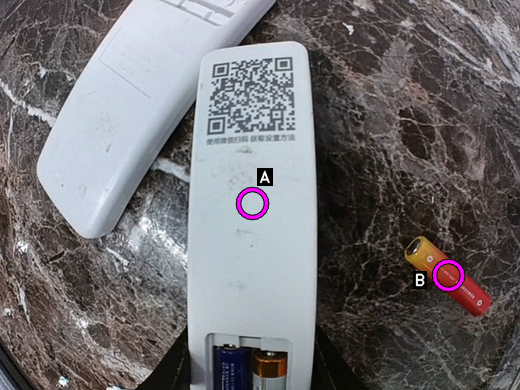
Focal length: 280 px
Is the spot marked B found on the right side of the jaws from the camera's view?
Yes.

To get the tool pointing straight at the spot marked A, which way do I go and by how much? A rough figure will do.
Left: 0 cm, then up: 5 cm.

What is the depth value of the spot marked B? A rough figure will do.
8 cm.

